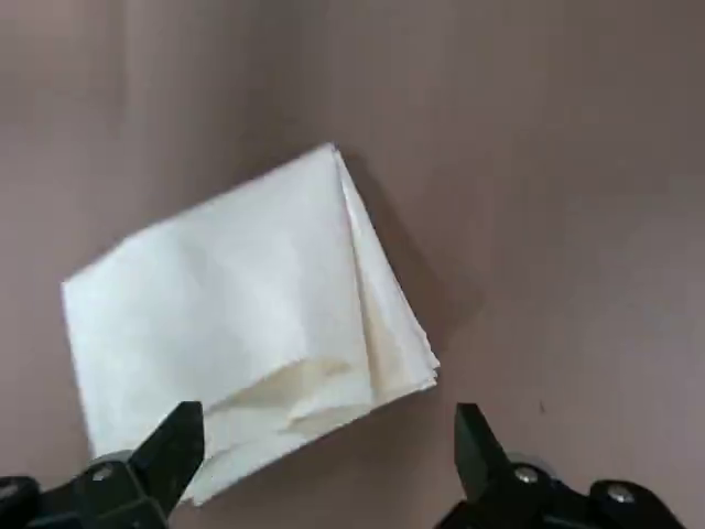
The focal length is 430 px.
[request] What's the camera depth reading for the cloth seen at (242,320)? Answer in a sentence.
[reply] The cloth is at a depth of 296 mm.
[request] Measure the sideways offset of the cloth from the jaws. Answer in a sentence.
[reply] Centering the tool tip on the cloth calls for a sideways translation of 71 mm to the left.
